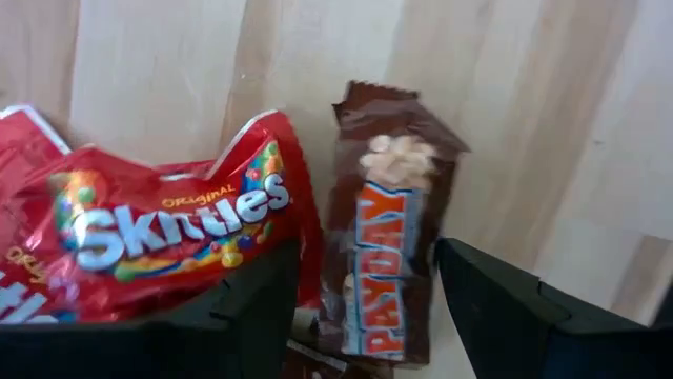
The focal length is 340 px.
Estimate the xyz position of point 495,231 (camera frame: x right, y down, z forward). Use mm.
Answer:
(58, 14, 126)

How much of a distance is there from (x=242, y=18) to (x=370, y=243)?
0.248 ft

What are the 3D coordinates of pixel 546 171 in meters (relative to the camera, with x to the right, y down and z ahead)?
(0.075, -0.008, 0.124)

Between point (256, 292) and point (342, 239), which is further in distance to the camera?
point (342, 239)

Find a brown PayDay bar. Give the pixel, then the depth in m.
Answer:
[384,242], 0.096 m

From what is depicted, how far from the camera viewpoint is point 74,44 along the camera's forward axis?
96 mm

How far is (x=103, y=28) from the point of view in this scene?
96 millimetres

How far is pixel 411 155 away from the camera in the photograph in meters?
0.090

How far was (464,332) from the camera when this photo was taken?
90 mm

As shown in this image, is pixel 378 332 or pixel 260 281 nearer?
pixel 260 281

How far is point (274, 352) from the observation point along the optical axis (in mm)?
80

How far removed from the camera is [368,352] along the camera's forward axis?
0.106 metres

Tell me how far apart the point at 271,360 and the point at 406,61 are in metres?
0.094

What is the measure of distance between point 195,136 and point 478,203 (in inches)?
3.91

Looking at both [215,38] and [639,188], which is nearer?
[215,38]

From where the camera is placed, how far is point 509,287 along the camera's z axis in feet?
0.236

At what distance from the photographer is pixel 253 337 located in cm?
6.5

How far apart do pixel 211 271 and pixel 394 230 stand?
0.166 feet
